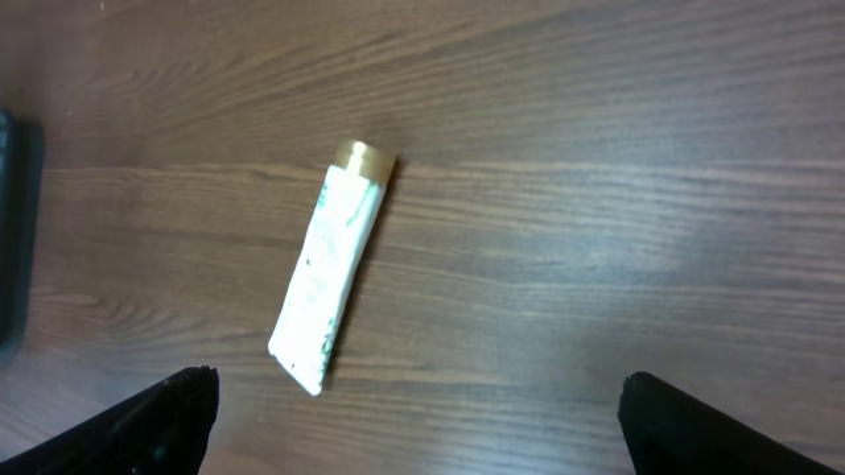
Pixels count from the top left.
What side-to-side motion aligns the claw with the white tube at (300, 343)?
left 0.105 m

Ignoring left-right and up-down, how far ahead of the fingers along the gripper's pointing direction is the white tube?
0.229 m

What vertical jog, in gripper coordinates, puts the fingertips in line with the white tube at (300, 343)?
down 0.171 m

